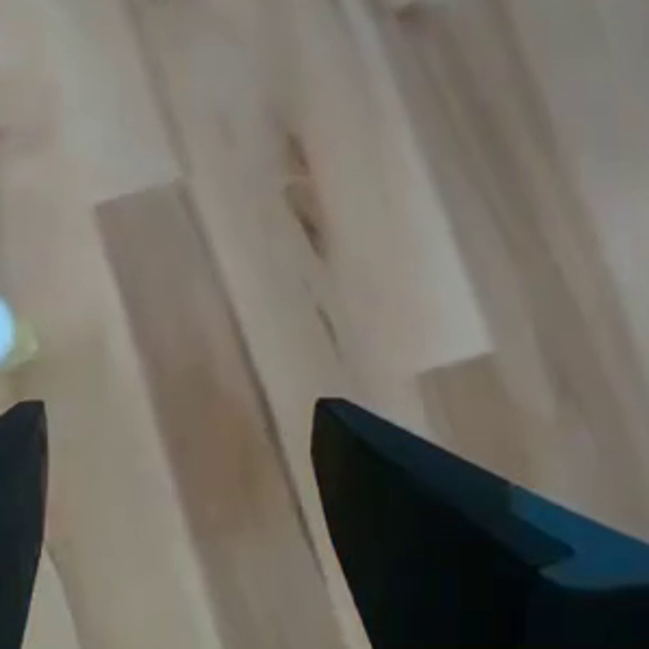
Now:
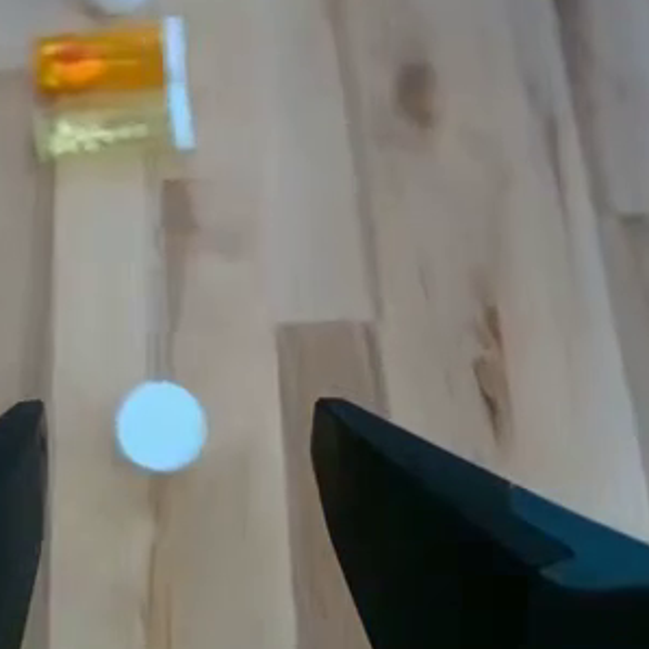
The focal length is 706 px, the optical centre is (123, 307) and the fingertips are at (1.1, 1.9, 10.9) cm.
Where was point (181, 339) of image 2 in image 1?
[7, 245]
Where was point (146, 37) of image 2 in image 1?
out of view
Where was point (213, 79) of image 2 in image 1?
out of view
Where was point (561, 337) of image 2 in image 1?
[361, 145]
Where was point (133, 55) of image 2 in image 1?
out of view
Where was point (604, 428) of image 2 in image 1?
[417, 222]
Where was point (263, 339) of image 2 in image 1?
[83, 223]
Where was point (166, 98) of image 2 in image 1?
out of view
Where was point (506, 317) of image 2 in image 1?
[308, 141]
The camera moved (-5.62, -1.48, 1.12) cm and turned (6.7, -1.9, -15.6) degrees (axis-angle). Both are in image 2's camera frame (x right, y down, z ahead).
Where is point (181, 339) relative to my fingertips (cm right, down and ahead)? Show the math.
In image 1: (7, 245)
Lens distortion: small
Corrected for the turn = (7, 245) rotated by (-6.7, 1.9, 15.6) degrees = (41, 301)
Parallax in x = 41 - 181 = -140 px
Pixels from centre = 41 - 123 = -82 px
Depth = (focal length × move right - pixels from centre × move ahead) / parallax = (706 × (-5.62) - (-82) × 1.12) / (-140) = (-3967.72 - (-91.84)) / (-140) = -3875.88 / (-140) = 27.7 cm
Right of the camera = (x - centre x) × depth / focal length = (181 - 123) × 27.7 / 706 = 2.3 cm
Down from the camera = (y - centre y) × depth / focal length = (339 - 307) × 27.7 / 706 = 1.3 cm
Offset = (right, down, depth) - fingertips = (2.3, 1.3, 27.7) - (1.1, 1.9, 10.9) = (1.2, -0.6, 16.8) cm
Between the fingers? no
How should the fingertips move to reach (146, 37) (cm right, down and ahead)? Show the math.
In image 1: out of view, so can't triangulate
Depth by eye ≈ 29.7 cm
Right of the camera = (x - centre x) × depth / focal length = (146 - 123) × 29.7 / 706 = 1.0 cm
Down from the camera = (y - centre y) × depth / focal length = (37 - 307) × 29.7 / 706 = -11.4 cm
Offset = (right, down, depth) - fingertips = (1.0, -11.4, 29.7) - (1.1, 1.9, 10.9) = (-0.1, -13.3, 18.8) cm
Between the fingers? no
